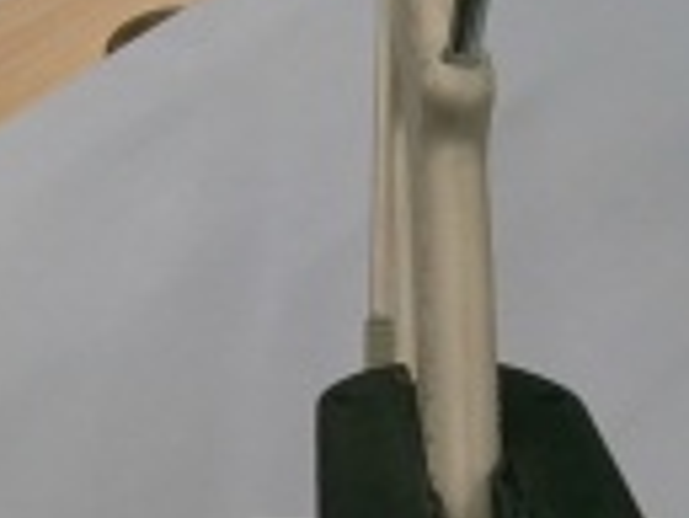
(1) What distance is there between the surface at (675, 210) and the surface at (243, 8)?
[A] 18 cm
[B] 35 cm
Solution: [A]
(2) What depth would a depth sensor at the camera report for the surface at (616, 381)?
[A] 31 cm
[B] 62 cm
Solution: [A]
(3) Can you measure the surface at (600, 93) to the surface at (275, 29)?
[A] 12 cm
[B] 8 cm
Solution: [A]
(4) Depth estimate for the surface at (675, 210), please.
[A] 16 cm
[B] 36 cm
Solution: [B]
